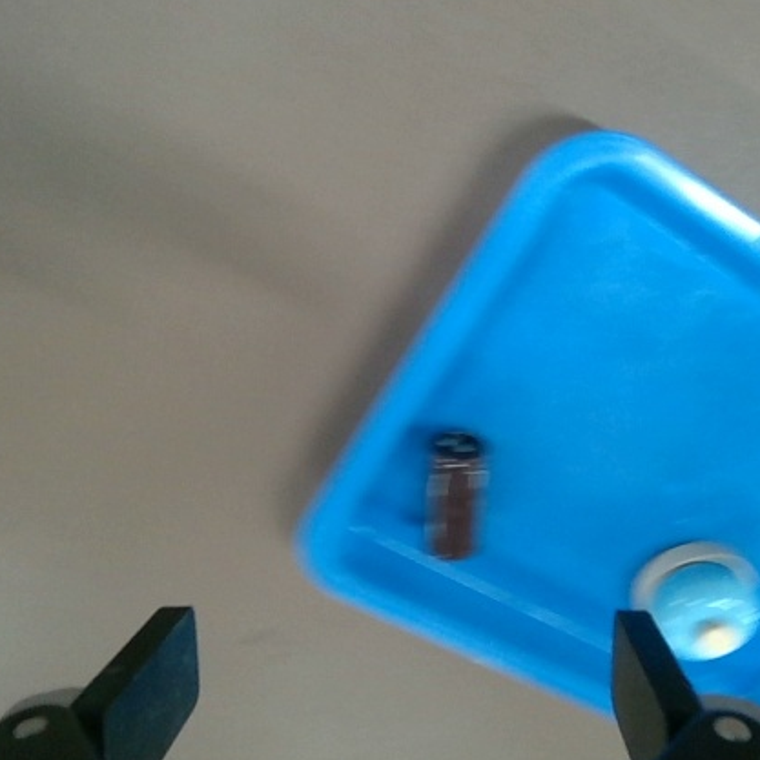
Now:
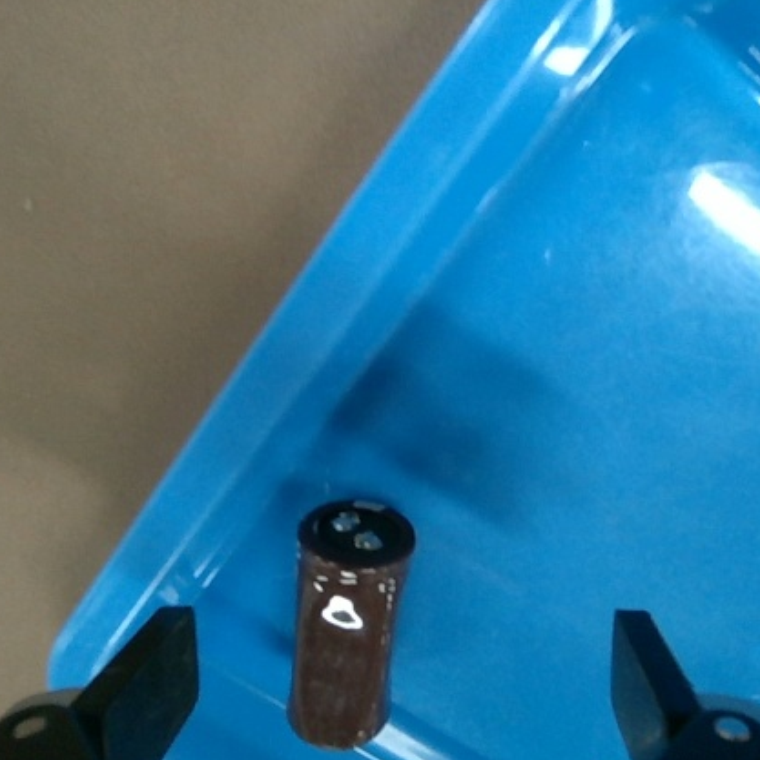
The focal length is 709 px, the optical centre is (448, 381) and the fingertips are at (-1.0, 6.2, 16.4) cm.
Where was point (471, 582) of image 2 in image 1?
[513, 468]
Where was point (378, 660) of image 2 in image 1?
[473, 510]
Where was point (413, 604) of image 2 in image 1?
[488, 480]
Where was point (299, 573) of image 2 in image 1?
[428, 469]
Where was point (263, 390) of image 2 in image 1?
[401, 385]
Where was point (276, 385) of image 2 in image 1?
[407, 381]
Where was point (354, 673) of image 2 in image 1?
[461, 517]
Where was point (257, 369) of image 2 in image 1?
[397, 376]
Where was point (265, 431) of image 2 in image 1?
[401, 404]
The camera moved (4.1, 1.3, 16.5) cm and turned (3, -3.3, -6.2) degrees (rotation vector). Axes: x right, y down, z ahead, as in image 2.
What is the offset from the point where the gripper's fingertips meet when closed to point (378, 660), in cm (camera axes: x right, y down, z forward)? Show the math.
Same point in image 1: (473, 510)
Lens distortion: small
Corrected for the turn = (473, 510) rotated by (-3, 3.3, 6.2) degrees = (498, 553)
Parallax in x = 498 - 378 = 120 px
Pixels from centre = 498 - 448 = 50 px
Depth = (focal length * move right - pixels from centre * move ahead) / parallax = (709 * 4.1 - 50 * 16.5) / 120 = (2906.9 - 825) / 120 = 2081.9 / 120 = 17.3 cm
Right of the camera = (x - centre x) * depth / focal length = (378 - 448) * 17.3 / 709 = -1.7 cm
Down from the camera = (y - centre y) * depth / focal length = (660 - 381) * 17.3 / 709 = 6.8 cm
From the fingertips = (right, down, depth) - fingertips = (-1.7, 6.8, 17.3) - (-1.0, 6.2, 16.4) = (-0.7, 0.6, 0.9) cm
Is that point where the fingertips would close? maybe
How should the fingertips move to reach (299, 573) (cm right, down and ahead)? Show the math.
Same point in image 1: (428, 469)
Lens distortion: small
Corrected for the turn = (428, 469) rotated by (-3, 3.3, 6.2) degrees = (457, 506)
Parallax in x = 457 - 299 = 158 px
Pixels from centre = 457 - 448 = 9 px
Depth = (focal length * move right - pixels from centre * move ahead) / parallax = (709 * 4.1 - 9 * 16.5) / 158 = (2906.9 - 148.5) / 158 = 2758.4 / 158 = 17.5 cm
Right of the camera = (x - centre x) * depth / focal length = (299 - 448) * 17.5 / 709 = -3.7 cm
Down from the camera = (y - centre y) * depth / focal length = (573 - 381) * 17.5 / 709 = 4.7 cm
From the fingertips = (right, down, depth) - fingertips = (-3.7, 4.7, 17.5) - (-1.0, 6.2, 16.4) = (-2.7, -1.5, 1.1) cm
Is that point where the fingertips would close? maybe
